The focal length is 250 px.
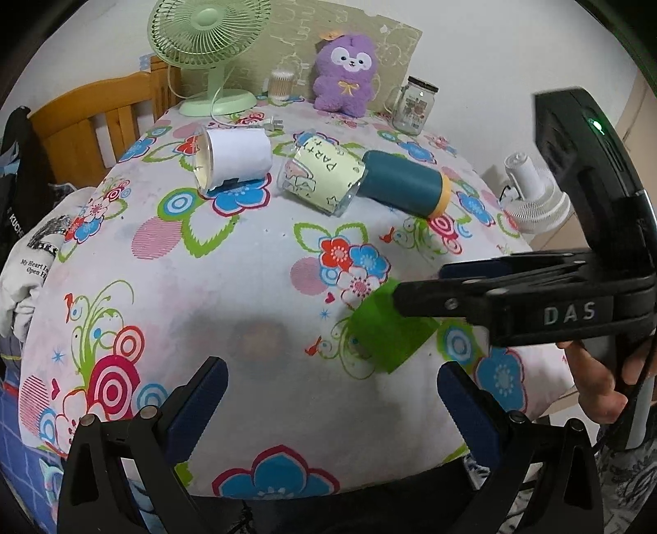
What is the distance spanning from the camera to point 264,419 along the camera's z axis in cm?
14.2

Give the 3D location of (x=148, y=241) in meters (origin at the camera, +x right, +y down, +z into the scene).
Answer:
(-0.173, -0.043, 0.192)

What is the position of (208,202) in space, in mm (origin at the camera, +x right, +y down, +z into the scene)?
(-130, -90, 235)

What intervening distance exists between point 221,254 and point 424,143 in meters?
0.513

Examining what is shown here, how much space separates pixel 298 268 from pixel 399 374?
119mm

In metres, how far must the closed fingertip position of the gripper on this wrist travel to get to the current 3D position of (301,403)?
0.052

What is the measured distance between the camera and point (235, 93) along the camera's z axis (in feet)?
1.333

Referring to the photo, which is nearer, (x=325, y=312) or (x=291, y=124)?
(x=325, y=312)

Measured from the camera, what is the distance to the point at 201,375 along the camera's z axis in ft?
0.295

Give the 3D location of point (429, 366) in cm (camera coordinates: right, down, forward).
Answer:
(8.1, 6.5, 18.9)

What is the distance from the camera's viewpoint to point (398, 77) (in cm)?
47.2

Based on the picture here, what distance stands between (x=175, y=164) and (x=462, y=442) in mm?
441

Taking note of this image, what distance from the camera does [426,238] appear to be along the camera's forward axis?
277 millimetres

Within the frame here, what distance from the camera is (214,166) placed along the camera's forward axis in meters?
0.203

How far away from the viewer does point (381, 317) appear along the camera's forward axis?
0.515ft

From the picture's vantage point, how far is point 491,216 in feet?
1.212

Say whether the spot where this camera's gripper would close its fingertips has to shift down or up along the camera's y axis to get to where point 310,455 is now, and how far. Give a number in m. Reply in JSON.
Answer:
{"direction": "down", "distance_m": 0.072}

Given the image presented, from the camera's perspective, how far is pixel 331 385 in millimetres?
165

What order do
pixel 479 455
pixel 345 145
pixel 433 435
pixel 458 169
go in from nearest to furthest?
1. pixel 479 455
2. pixel 433 435
3. pixel 345 145
4. pixel 458 169

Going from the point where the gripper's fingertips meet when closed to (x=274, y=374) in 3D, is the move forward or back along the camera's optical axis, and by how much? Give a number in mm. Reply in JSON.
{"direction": "forward", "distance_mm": 30}

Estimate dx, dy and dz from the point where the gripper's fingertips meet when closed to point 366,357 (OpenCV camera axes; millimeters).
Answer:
(27, 18, 52)

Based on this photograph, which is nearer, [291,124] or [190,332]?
[190,332]

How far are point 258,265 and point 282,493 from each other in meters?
0.175

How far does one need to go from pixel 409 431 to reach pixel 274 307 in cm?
13.8

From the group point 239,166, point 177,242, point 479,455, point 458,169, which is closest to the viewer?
point 479,455

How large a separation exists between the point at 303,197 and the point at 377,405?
0.669 ft
